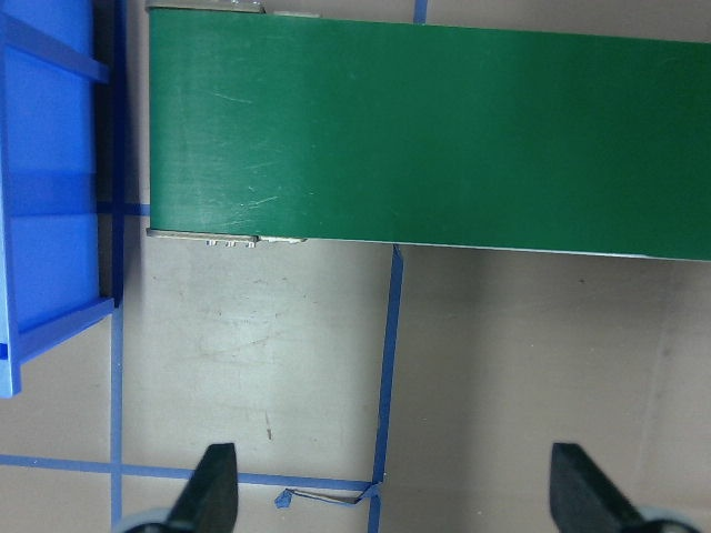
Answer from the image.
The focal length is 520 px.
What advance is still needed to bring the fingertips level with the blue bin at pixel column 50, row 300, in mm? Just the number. 207
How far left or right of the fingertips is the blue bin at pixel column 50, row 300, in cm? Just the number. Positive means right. -23.4
